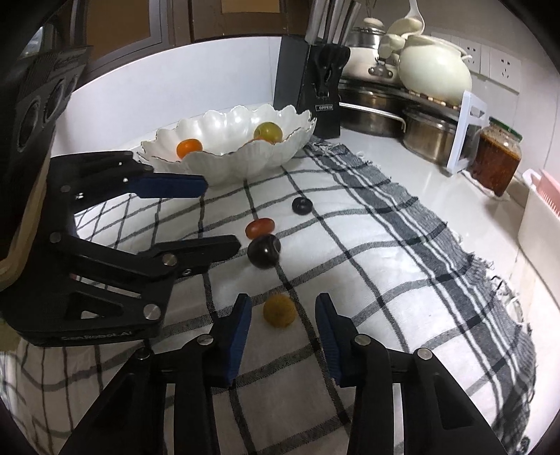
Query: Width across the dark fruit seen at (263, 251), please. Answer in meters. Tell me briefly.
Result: Somewhere near 0.027 m.
